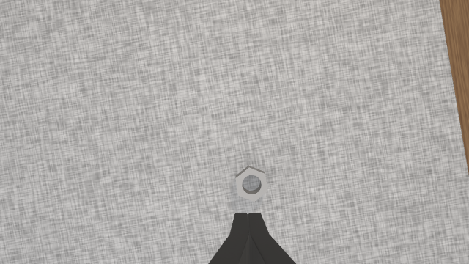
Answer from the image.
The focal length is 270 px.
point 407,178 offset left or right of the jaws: 15 cm to the right
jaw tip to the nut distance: 10 cm
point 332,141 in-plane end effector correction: 8 cm to the right, 3 cm up
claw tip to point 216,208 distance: 11 cm
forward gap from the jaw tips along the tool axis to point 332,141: 11 cm
